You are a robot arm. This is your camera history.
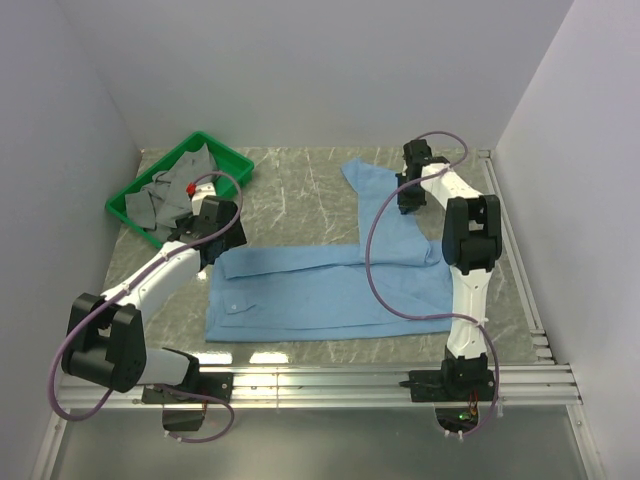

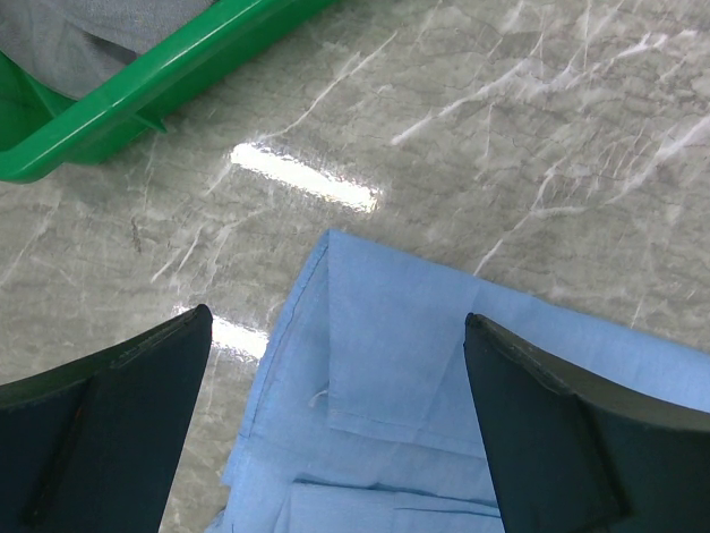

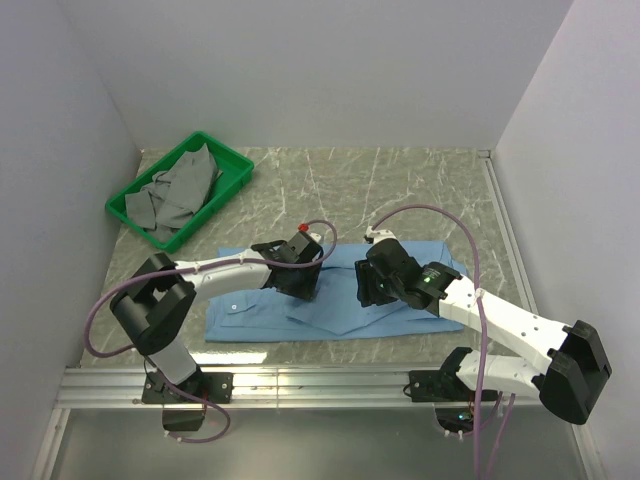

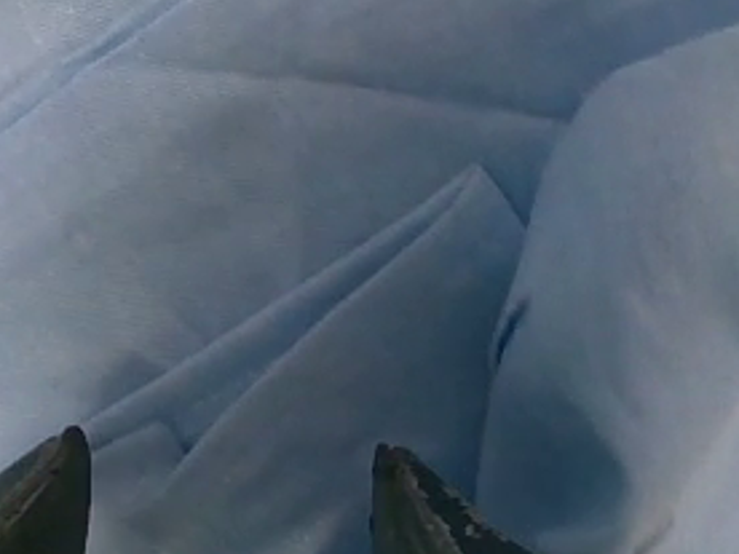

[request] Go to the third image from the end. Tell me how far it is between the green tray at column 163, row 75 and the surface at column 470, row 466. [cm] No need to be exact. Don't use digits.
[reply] twenty-four centimetres
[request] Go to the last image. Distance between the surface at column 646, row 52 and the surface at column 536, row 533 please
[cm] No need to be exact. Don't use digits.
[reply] seven centimetres
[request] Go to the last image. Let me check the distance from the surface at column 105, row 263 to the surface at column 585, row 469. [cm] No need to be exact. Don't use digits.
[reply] seven centimetres
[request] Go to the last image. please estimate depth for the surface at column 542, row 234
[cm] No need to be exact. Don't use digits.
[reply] fifteen centimetres
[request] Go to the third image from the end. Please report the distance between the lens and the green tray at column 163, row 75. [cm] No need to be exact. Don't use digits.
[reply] seventeen centimetres
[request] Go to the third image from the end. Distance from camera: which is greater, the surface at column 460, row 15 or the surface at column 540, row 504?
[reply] the surface at column 460, row 15
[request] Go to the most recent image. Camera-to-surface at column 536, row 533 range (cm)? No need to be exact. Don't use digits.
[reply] sixteen centimetres
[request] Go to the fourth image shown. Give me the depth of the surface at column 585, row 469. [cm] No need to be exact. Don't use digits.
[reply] fifteen centimetres
